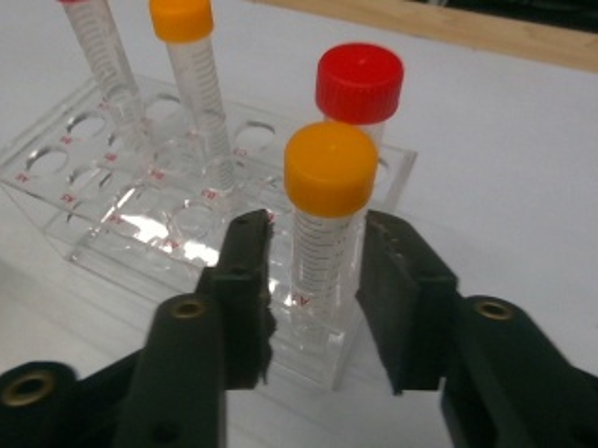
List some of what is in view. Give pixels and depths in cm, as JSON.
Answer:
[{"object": "red-capped tube", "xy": [359, 83], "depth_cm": 9.3}, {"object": "orange-capped tube", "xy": [329, 202], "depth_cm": 7.3}]

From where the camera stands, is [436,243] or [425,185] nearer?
[436,243]

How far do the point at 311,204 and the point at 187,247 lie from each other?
7.5cm

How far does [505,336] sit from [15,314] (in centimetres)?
22.0

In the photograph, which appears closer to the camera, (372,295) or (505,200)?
(372,295)

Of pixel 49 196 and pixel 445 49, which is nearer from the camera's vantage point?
pixel 49 196

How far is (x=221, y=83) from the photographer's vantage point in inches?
12.05

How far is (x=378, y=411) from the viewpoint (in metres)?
0.170

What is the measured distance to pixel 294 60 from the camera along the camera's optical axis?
12.69 inches

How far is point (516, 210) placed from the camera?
23.2 centimetres

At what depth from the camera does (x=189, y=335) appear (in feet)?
0.205

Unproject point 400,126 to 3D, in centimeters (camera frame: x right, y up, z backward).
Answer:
(6.7, 6.6, -27.5)

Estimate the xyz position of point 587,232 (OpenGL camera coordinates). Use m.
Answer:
(0.152, -0.004, -0.222)

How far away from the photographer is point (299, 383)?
0.177 meters

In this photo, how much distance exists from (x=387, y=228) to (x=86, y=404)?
0.215 ft

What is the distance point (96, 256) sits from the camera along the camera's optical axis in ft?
0.697

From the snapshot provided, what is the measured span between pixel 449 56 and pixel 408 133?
9.9 cm

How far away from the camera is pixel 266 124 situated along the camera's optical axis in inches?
6.75
